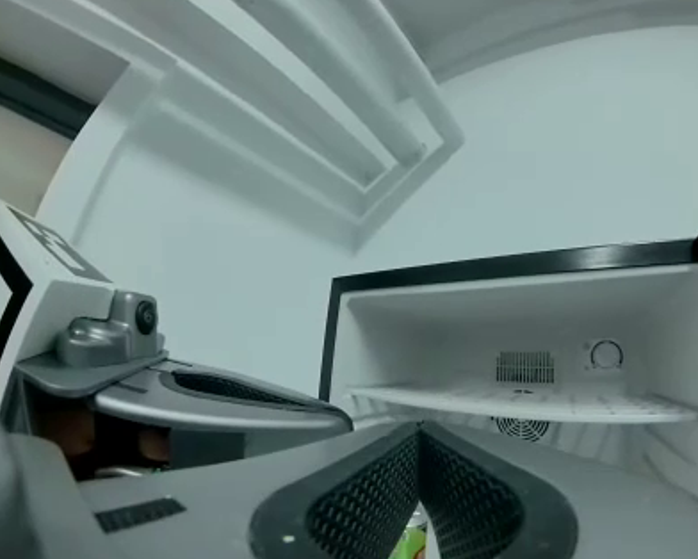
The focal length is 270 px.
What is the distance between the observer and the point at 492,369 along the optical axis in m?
0.40

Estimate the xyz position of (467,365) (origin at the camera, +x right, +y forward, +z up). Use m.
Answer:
(0.207, 0.434, -0.157)

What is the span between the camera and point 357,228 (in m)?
1.33

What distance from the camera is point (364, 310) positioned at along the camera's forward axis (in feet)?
1.19

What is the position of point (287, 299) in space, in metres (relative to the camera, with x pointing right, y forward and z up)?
(-0.225, 1.005, -0.073)

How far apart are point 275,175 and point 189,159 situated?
1.061ft

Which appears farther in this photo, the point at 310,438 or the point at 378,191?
the point at 378,191

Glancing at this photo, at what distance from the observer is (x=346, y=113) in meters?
1.08

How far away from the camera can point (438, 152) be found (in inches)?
43.90

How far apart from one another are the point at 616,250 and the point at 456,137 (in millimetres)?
1102

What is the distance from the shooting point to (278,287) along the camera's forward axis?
0.99m

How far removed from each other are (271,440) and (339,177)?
51.59 inches

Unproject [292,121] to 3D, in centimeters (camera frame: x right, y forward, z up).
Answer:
(-25.4, 105.6, 64.3)

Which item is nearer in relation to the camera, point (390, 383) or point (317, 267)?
point (390, 383)

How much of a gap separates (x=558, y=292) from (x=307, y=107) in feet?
3.60

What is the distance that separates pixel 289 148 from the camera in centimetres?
106.4

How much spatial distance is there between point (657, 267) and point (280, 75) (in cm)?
112.6

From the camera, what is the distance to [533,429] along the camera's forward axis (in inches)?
12.49

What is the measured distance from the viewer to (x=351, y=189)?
133.9 centimetres

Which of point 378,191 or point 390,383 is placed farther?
point 378,191

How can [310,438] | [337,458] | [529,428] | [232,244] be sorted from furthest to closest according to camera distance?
[232,244] > [529,428] > [310,438] > [337,458]

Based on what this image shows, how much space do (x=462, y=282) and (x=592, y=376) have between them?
30.3cm

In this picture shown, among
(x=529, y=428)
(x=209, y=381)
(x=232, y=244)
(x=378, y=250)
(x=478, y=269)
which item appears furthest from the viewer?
(x=378, y=250)
